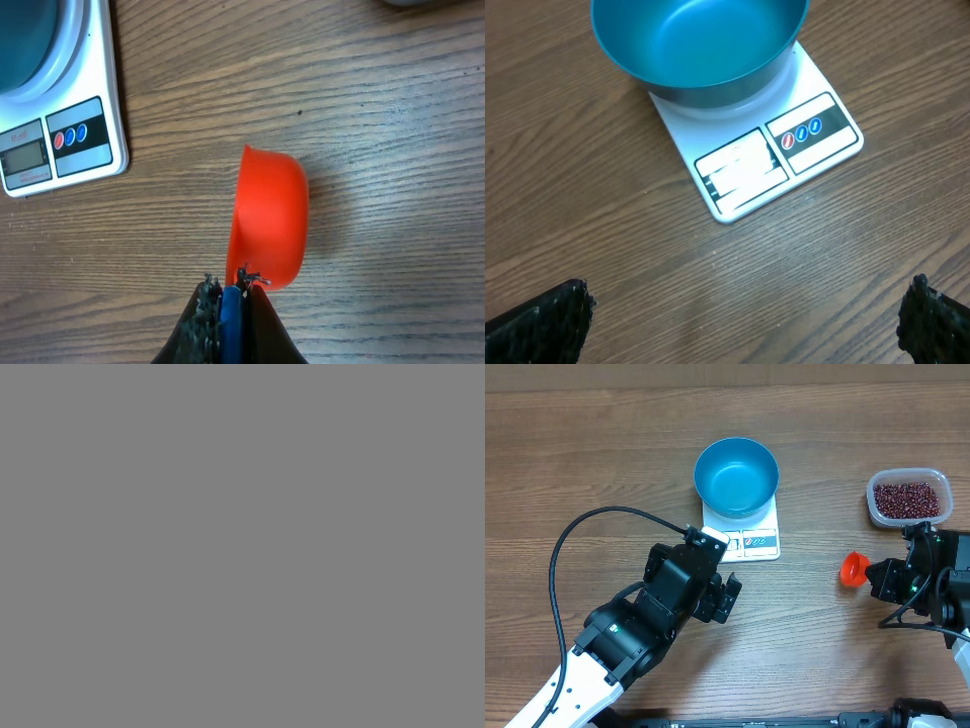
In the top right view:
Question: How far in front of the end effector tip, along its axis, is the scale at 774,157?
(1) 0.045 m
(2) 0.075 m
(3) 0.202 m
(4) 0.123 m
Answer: (3) 0.202 m

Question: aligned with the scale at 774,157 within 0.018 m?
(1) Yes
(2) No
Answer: (2) No

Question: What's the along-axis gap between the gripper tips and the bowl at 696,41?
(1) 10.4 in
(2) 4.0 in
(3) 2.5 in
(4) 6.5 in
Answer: (1) 10.4 in

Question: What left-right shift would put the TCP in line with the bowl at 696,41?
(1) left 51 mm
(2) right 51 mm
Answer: (1) left 51 mm

